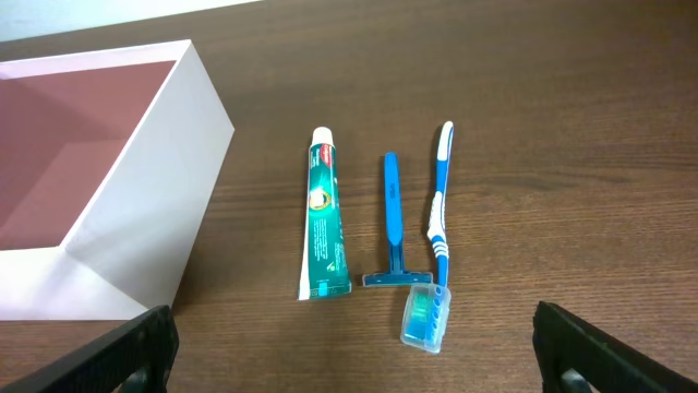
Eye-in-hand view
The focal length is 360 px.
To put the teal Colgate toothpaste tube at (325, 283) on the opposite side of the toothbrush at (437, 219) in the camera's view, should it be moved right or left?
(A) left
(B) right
(B)
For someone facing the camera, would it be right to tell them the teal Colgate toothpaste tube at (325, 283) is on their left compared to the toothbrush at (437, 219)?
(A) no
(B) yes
(A)
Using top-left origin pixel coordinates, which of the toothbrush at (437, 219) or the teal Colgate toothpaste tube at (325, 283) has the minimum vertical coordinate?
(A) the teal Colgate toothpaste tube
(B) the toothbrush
(B)
